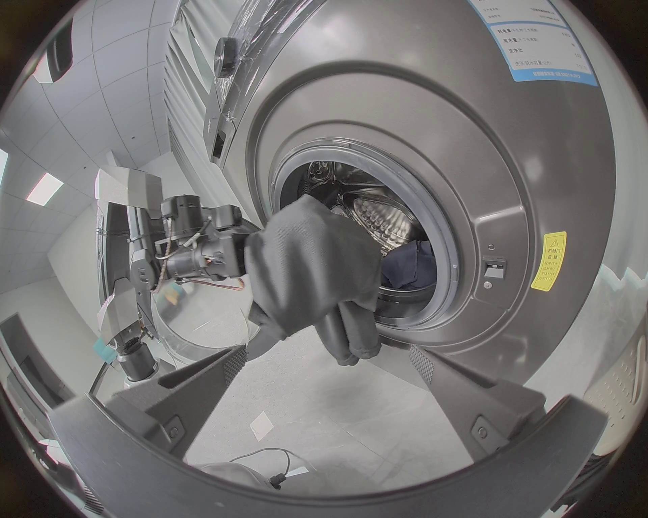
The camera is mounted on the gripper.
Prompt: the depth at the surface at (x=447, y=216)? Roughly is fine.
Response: Roughly 13 centimetres.

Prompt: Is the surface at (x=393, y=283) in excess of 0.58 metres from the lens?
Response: No.

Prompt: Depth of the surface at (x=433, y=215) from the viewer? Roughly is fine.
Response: Roughly 13 centimetres.

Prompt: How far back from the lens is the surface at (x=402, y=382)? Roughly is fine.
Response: Roughly 44 centimetres.

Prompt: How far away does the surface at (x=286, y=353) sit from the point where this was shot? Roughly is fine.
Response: Roughly 74 centimetres.

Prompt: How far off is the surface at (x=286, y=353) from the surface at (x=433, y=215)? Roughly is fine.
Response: Roughly 82 centimetres.

